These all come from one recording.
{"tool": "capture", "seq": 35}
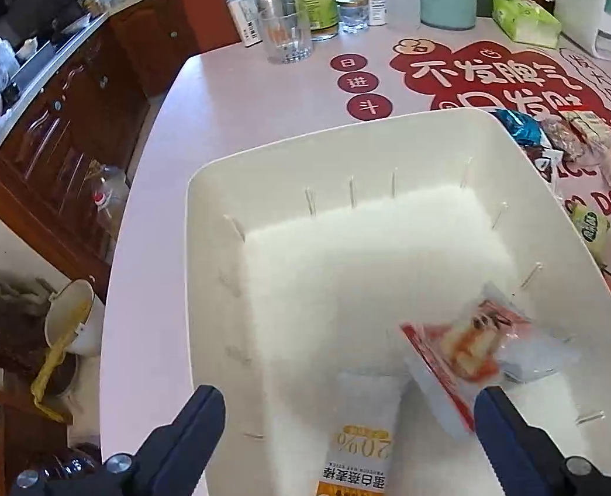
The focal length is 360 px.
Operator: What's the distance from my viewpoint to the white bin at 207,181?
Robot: Around 26.5 cm.
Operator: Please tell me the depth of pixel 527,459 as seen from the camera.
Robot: Around 6.0 cm.
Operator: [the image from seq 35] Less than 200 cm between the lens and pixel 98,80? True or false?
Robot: True.
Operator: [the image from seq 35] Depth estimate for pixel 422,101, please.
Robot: Around 40.3 cm.
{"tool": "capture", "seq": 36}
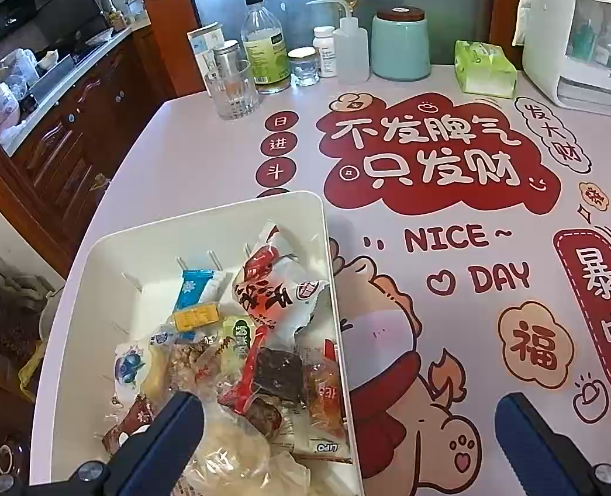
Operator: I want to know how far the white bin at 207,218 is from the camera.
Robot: Around 32.4 cm.
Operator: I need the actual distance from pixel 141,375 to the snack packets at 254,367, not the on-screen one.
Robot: Around 11.3 cm.
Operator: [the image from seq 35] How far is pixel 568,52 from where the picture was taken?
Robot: Around 47.3 cm.
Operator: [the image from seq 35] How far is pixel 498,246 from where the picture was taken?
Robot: Around 27.0 cm.
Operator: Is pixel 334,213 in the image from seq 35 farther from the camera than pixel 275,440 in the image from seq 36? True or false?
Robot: True.
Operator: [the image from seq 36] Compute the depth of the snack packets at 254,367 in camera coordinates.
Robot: Around 24.1 cm.
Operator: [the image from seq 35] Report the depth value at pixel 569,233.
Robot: Around 18.0 cm.
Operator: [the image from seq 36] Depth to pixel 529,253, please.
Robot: Around 33.2 cm.
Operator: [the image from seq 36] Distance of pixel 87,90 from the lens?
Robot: Around 133.5 cm.
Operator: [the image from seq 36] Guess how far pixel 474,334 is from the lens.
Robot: Around 28.9 cm.
